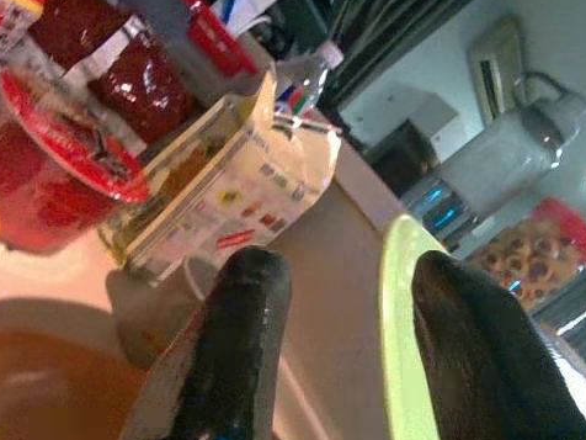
I want to know how far the red cup seen at (58, 163) is from the camera. 0.339 meters
Answer this for the image: pixel (462, 328) closer to the camera than pixel (47, 399)? Write 1 for yes and 0 for no. 1
Give the depth of pixel (175, 276) relative to the camera. 0.395 meters
